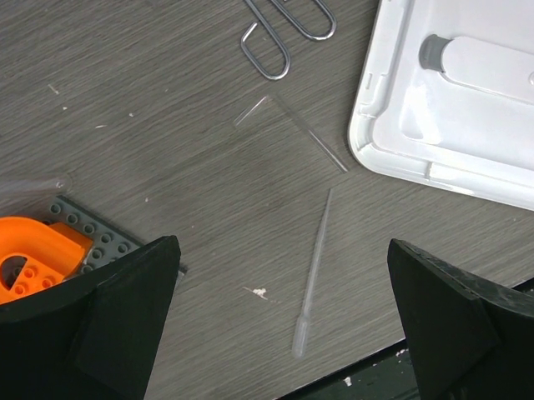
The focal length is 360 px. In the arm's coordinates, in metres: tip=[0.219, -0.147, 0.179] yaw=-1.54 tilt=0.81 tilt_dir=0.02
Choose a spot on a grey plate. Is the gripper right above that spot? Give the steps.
Grey plate: pixel (107, 239)
Going straight down, the gripper lands at: (281, 210)
Error right in the picture ≈ -0.148 m
Error up in the picture ≈ -0.024 m
Picture right, in the arm's axes = (cos(yaw), sin(yaw)) = (cos(-1.54), sin(-1.54)) = (0.031, -1.000)
Picture up, in the arm's axes = (-sin(yaw), cos(yaw)) = (1.000, 0.031)
Move = error right · picture right + error up · picture up = -0.148 · (0.031, -1.000) + (-0.024) · (1.000, 0.031) = (-0.029, 0.147) m
Target = tip + move = (0.219, -0.147) + (-0.029, 0.147) = (0.190, 0.000) m
Length of the move = √((-0.029)² + 0.147²) = 0.150 m
Lined up (within 0.02 m)? 0.150 ≥ 0.02, so no
